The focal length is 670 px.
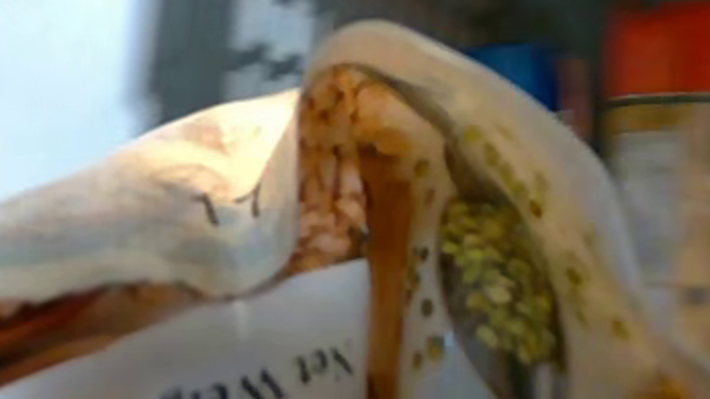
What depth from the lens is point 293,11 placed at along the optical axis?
300 millimetres

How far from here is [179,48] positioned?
25.7 centimetres

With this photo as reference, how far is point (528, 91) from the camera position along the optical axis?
36.0cm

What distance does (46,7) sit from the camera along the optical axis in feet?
1.22

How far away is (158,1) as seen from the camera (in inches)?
10.44

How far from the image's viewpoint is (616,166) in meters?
0.37

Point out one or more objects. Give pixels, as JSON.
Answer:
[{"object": "printed food pouch", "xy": [295, 312]}]

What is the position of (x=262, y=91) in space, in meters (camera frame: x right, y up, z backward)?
(-0.039, 0.046, -0.277)

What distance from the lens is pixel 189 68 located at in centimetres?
25.5

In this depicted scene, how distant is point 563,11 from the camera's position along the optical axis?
39.5cm
